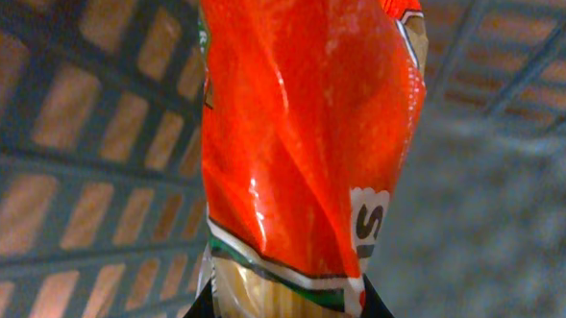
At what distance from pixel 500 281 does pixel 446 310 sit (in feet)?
0.124

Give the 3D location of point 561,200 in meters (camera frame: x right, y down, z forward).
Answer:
(0.170, 0.025, 0.184)

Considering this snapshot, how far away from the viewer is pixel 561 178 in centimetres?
18.5

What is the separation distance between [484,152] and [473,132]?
15 millimetres

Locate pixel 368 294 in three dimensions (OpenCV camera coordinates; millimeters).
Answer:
(19, 29, 67)

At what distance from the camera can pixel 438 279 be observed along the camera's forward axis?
0.199 metres

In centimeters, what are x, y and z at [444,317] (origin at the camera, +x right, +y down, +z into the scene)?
(10.3, 10.1, 19.5)

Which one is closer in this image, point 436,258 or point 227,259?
point 227,259

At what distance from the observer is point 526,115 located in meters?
0.181

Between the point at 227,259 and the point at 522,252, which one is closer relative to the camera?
the point at 227,259

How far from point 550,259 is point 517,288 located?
0.084ft

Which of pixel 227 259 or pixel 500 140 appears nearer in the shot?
pixel 227 259

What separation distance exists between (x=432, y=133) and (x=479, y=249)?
81mm

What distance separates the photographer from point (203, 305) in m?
0.065

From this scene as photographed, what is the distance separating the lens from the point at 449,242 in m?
0.200

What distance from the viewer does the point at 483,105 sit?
0.192 meters

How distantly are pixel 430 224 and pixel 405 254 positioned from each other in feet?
0.087

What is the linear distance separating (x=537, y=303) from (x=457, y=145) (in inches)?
4.11

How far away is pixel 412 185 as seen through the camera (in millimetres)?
212

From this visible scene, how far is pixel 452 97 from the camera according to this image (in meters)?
0.200

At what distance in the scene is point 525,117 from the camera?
0.183m
